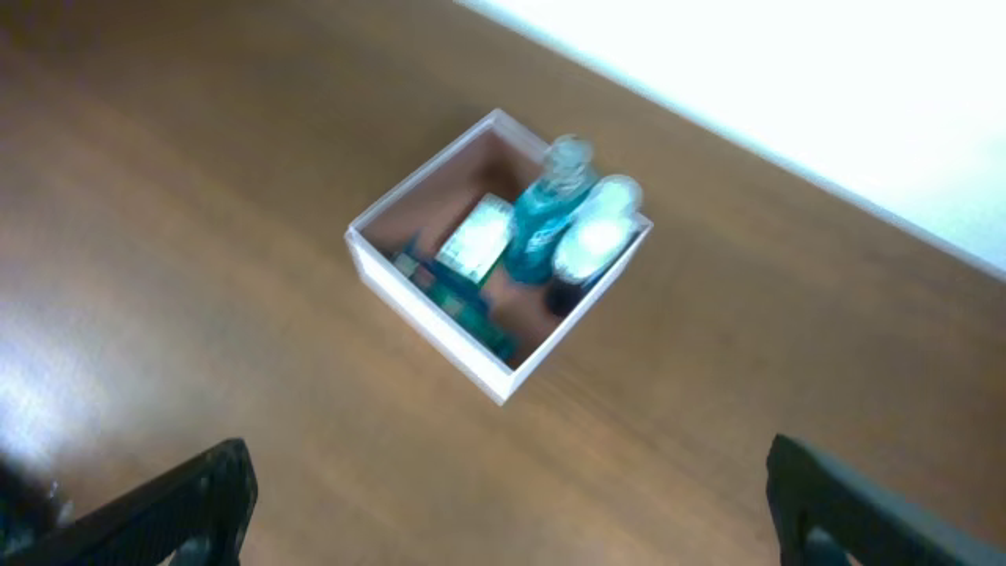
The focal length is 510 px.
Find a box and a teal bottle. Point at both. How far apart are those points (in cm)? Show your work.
Box: pixel (491, 162), depth ~ 55.7 cm
Teal bottle: pixel (546, 205), depth ~ 41.4 cm
Offset in the image plane ~ 8.2 cm
Depth offset = 55.7 - 41.4 = 14.3 cm
Distance = sqrt(offset in the image plane**2 + depth offset**2) = sqrt(8.2**2 + 14.3**2) = 16.5 cm
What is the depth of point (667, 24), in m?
0.591
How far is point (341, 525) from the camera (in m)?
0.422
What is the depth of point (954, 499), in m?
0.464
